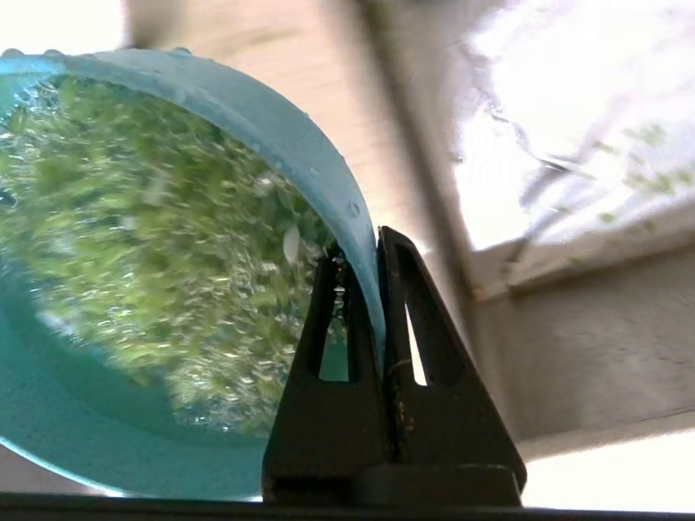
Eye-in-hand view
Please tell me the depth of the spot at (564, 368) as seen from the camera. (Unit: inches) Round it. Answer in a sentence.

Looking through the camera, the spot at (564, 368) is about 14 in away.

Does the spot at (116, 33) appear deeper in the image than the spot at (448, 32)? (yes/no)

No.

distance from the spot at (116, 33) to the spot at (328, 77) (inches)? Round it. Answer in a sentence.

The spot at (328, 77) lies at a distance from the spot at (116, 33) of about 4 in.

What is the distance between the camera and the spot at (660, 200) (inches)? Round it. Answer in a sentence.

Looking through the camera, the spot at (660, 200) is about 16 in away.

